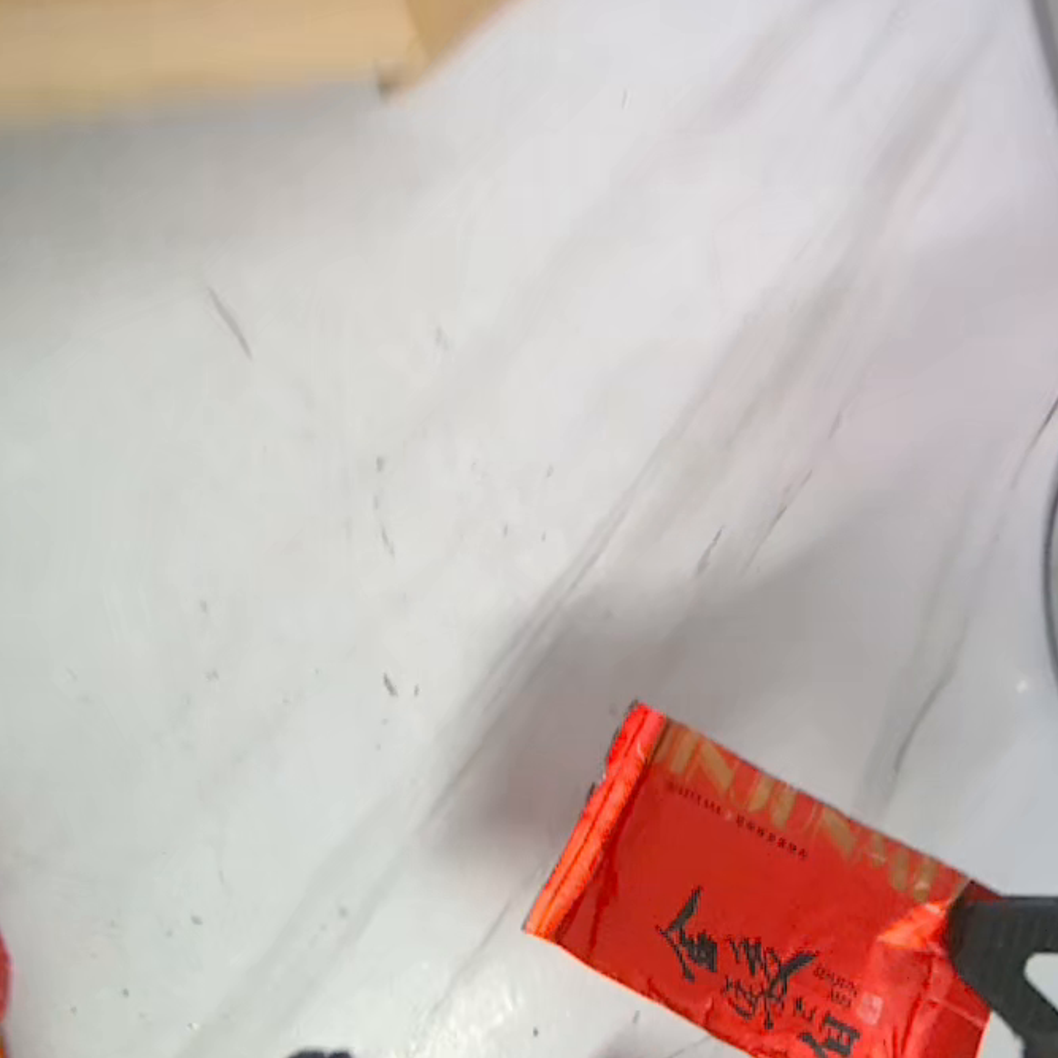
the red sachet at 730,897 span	9.6 centimeters
